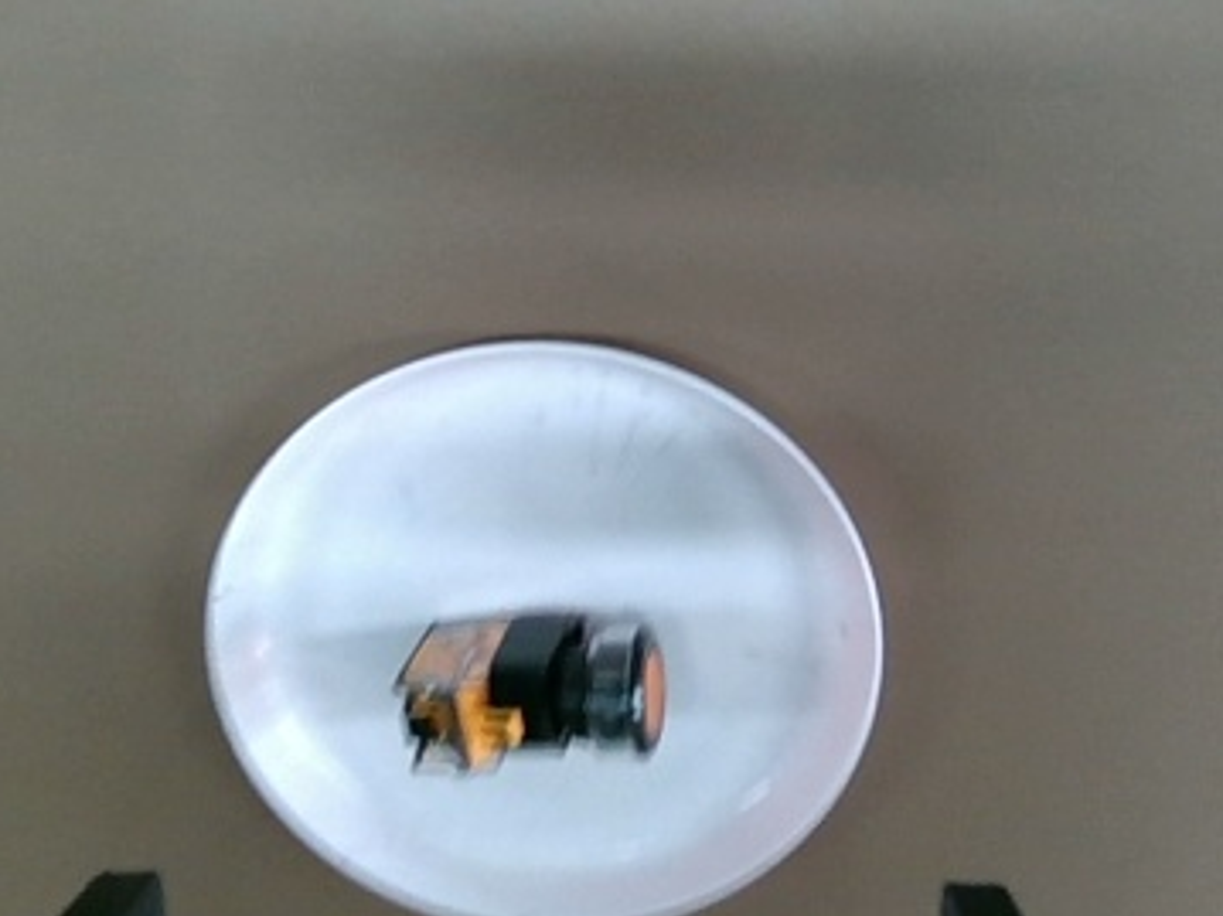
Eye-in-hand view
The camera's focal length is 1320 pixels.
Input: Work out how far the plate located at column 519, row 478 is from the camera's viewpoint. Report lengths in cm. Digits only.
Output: 36.2
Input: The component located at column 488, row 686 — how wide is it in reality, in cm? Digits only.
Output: 3.6
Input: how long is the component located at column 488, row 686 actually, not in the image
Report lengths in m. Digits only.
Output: 0.070
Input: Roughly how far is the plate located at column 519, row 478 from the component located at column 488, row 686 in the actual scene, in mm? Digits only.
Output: 57
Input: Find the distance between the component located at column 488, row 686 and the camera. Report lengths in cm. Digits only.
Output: 34.8
